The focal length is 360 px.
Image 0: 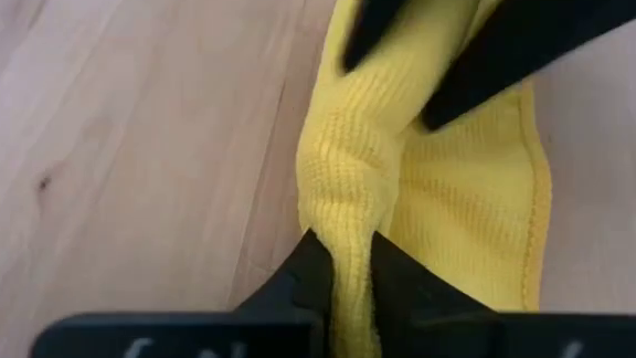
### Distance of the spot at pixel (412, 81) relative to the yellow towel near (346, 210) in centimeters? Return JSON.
{"result_cm": 3.8}

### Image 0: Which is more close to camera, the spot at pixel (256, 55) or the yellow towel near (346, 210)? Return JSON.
{"result": "yellow towel near (346, 210)"}

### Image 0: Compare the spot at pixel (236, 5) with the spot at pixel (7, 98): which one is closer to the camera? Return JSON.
{"result": "spot at pixel (7, 98)"}

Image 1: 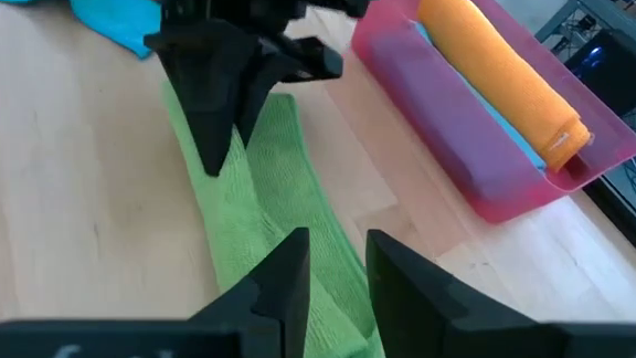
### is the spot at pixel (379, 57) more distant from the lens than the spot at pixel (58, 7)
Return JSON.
{"result": true}

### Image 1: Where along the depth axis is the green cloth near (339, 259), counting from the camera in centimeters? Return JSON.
{"result_cm": 22.7}

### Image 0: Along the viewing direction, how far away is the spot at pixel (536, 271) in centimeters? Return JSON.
{"result_cm": 11.0}

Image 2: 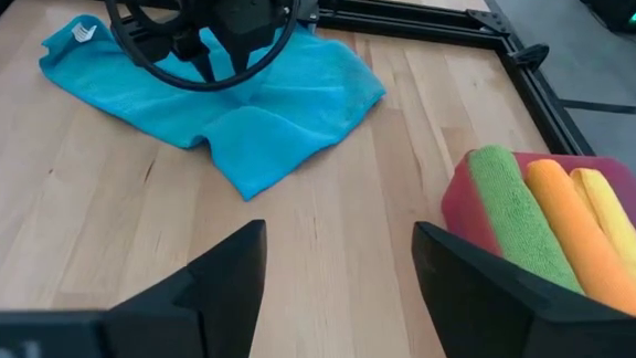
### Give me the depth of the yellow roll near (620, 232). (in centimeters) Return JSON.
{"result_cm": 34.3}

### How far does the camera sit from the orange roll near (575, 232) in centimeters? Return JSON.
{"result_cm": 31.5}

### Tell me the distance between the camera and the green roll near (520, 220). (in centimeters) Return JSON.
{"result_cm": 30.2}

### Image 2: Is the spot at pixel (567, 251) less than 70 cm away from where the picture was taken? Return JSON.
{"result": true}

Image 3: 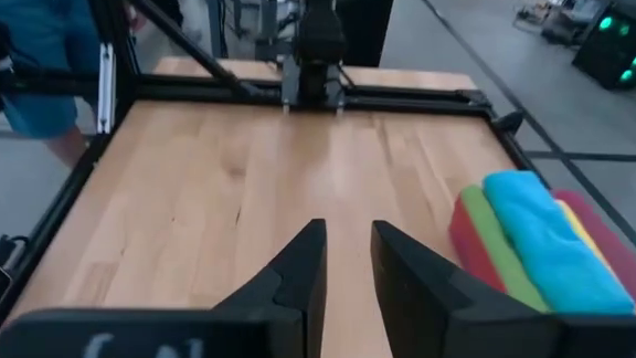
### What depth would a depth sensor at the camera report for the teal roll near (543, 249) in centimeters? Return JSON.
{"result_cm": 38.8}

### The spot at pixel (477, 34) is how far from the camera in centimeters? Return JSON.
{"result_cm": 356.3}

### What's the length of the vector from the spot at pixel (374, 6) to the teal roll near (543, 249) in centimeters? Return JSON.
{"result_cm": 218.2}

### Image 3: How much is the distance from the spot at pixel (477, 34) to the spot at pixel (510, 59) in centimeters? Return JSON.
{"result_cm": 51.1}

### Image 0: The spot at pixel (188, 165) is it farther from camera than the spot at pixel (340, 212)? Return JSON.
{"result": true}

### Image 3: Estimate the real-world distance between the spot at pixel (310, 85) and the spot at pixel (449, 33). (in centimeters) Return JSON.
{"result_cm": 334.5}

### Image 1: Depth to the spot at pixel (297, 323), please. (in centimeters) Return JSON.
{"result_cm": 7.3}

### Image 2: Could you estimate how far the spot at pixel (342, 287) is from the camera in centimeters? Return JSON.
{"result_cm": 31.5}

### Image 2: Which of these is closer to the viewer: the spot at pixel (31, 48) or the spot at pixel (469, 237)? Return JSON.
{"result": "spot at pixel (469, 237)"}

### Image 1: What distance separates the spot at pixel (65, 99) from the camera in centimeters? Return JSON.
{"result_cm": 21.9}

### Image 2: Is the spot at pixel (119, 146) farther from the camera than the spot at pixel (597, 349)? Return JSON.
{"result": true}

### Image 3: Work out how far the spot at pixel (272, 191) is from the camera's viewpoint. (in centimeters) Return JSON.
{"result_cm": 54.4}

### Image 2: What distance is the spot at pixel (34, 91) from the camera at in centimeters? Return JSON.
{"result_cm": 38.3}

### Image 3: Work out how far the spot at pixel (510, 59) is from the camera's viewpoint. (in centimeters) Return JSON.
{"result_cm": 322.6}

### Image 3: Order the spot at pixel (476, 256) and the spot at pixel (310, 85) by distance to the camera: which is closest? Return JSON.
{"result": "spot at pixel (476, 256)"}

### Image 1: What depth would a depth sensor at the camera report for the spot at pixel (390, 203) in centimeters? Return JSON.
{"result_cm": 27.2}

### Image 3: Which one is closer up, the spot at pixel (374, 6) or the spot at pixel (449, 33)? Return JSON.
{"result": "spot at pixel (374, 6)"}

